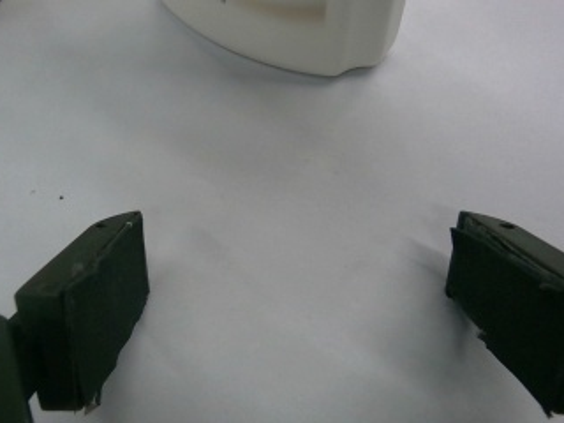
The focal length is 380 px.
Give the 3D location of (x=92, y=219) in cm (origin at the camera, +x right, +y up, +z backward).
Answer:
(-5.5, -0.2, -10.9)

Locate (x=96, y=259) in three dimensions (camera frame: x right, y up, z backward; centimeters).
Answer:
(-3.3, -0.9, -6.7)

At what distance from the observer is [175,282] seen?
102mm

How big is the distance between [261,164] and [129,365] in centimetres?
6.7

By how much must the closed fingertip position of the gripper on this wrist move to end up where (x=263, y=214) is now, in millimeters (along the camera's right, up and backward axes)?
(-9, 6, 1)

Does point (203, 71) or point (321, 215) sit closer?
point (321, 215)

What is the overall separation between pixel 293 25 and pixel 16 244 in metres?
0.10

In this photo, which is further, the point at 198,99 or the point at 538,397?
the point at 198,99

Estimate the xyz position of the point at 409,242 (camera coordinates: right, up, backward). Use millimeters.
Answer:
(36, -9, -110)

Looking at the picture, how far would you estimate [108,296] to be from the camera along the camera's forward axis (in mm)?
69

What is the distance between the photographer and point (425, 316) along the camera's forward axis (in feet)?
0.33

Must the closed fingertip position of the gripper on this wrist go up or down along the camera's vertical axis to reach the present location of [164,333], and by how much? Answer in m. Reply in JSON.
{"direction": "down", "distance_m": 0.025}

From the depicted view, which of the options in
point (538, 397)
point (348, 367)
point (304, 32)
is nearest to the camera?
point (538, 397)

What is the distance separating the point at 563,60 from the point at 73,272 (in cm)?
17.3

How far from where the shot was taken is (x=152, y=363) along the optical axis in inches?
3.64

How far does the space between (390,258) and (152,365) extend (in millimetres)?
68

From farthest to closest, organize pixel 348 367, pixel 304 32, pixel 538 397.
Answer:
pixel 304 32 → pixel 348 367 → pixel 538 397

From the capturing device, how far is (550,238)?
0.11 metres

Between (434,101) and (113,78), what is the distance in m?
0.11

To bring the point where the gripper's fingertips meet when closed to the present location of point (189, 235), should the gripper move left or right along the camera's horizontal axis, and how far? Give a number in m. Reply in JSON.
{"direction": "left", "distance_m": 0.030}

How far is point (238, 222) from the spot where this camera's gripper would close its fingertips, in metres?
0.02

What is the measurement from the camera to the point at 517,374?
71 mm

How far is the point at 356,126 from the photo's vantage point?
128 millimetres

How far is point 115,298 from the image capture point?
7.2 cm

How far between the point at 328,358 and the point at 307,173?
0.05 m

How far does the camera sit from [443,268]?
0.350 feet
